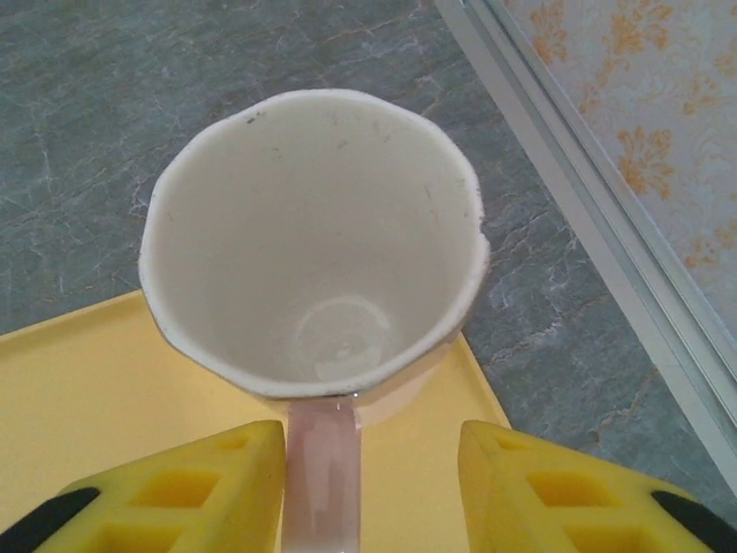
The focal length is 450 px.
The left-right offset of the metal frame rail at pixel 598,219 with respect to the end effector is 0.138 meters right.
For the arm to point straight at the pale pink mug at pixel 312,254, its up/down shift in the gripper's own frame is 0.015 meters up.
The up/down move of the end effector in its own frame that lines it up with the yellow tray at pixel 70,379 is 0.058 meters down.
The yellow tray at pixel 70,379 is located 0.174 meters from the end effector's fingertips.
